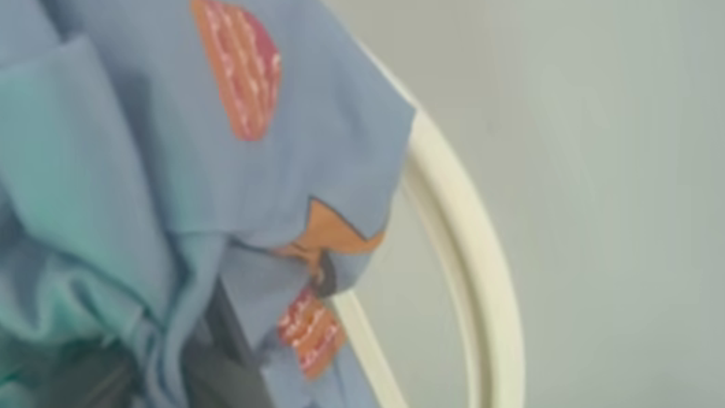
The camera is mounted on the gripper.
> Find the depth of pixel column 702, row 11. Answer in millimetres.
452
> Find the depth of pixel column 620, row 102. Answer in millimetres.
399
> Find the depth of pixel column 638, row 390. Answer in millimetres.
376
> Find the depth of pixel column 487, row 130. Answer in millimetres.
346
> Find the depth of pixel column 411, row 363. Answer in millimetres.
324
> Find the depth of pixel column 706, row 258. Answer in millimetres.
415
